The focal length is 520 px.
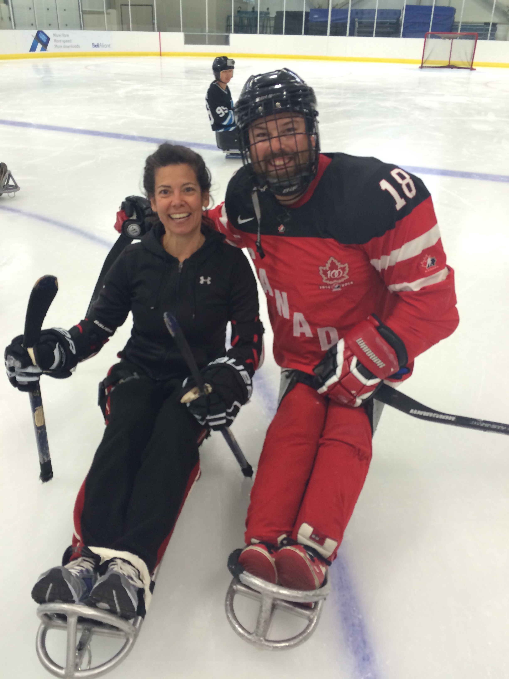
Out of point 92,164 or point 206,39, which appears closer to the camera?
point 92,164

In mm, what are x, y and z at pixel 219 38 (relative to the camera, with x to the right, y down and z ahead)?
(-957, -8321, 14469)

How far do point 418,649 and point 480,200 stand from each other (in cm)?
318

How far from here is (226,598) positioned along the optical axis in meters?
1.02

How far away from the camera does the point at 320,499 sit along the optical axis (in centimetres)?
104

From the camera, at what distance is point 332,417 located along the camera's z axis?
1.22m

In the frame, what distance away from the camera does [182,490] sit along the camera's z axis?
110 cm

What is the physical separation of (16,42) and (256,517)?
48.5ft

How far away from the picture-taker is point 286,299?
133 cm

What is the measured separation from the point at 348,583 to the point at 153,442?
20.8 inches

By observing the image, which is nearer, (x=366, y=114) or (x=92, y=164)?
(x=92, y=164)

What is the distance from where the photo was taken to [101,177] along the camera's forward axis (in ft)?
13.0

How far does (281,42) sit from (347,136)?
34.6 ft

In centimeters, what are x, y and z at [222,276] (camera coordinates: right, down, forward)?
(-8, -16, 130)

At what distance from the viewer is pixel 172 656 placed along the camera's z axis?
3.30 ft

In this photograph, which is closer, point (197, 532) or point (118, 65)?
point (197, 532)

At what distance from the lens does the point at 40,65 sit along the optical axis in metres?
11.5

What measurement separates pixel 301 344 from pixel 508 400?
0.80m

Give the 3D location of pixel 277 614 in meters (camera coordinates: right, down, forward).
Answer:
(0.05, 0.57, 1.09)

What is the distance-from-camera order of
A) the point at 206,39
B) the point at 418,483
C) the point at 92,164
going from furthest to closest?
1. the point at 206,39
2. the point at 92,164
3. the point at 418,483

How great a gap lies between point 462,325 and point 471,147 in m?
3.52

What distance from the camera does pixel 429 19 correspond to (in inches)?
535

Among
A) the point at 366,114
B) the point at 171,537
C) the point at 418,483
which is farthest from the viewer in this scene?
the point at 366,114
